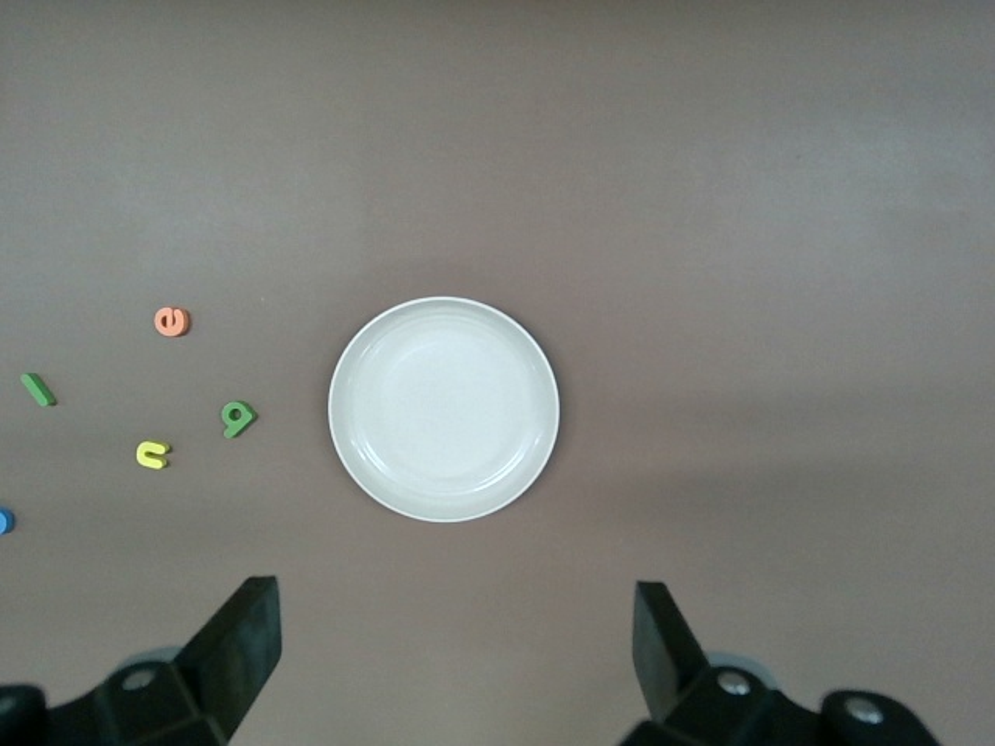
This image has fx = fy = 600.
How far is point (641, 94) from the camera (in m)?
0.505
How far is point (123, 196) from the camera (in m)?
0.510
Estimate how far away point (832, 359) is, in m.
0.541
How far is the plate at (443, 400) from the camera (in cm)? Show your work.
True size ≈ 19.8 cm
Edges: (328, 409), (558, 409)
Apparent size = 558 - 328 = 230 px
Depth = focal length * true size / apparent size = 600 * 19.8 / 230 = 51.7 cm
